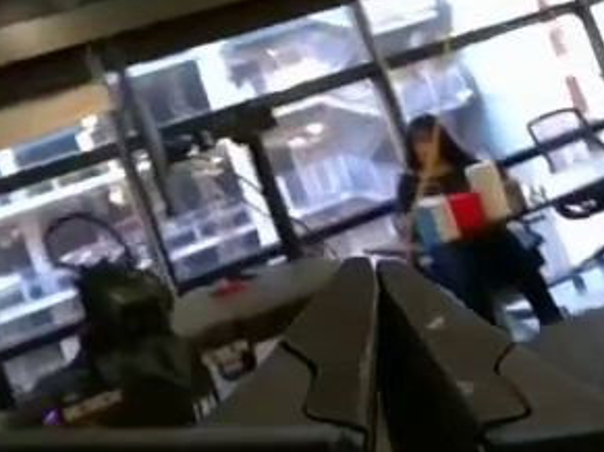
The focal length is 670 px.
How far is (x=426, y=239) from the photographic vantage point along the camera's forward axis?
258.4 centimetres

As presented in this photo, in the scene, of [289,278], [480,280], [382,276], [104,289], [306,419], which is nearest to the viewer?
[306,419]

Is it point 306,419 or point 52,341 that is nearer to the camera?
point 306,419

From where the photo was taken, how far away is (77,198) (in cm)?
358.6

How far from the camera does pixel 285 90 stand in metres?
3.792

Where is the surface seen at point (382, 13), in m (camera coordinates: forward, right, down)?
(3.901, 0.483, -1.266)

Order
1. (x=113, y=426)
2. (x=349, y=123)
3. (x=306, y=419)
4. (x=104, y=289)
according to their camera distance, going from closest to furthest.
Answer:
(x=306, y=419), (x=113, y=426), (x=104, y=289), (x=349, y=123)

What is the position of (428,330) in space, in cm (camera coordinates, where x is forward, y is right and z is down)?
(7.9, 1.5, 1.2)

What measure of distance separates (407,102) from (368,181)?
1.768ft

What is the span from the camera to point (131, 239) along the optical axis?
12.013ft

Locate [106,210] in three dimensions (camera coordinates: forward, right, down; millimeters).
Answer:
(3622, -1037, -89)

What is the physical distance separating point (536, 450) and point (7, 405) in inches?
62.66

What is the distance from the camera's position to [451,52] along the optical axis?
403.0 cm

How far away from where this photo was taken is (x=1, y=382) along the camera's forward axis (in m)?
1.505

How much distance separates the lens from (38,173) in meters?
3.534

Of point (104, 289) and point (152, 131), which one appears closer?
point (104, 289)

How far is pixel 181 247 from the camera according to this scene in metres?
3.724

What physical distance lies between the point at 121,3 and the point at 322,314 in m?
3.756

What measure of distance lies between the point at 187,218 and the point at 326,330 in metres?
3.696

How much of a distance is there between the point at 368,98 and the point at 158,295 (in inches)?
134.14

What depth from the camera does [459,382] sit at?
6.7 cm

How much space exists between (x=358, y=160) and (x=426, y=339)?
3857 millimetres
